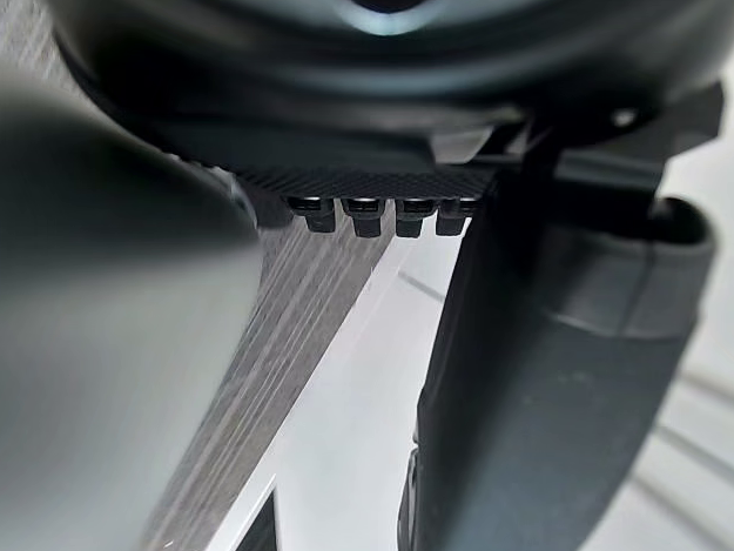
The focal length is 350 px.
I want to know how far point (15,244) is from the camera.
79 mm
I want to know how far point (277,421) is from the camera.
688 mm
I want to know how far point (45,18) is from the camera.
456 mm
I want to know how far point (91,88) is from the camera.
57 mm
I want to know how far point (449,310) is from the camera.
68 mm
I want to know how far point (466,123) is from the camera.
52 mm
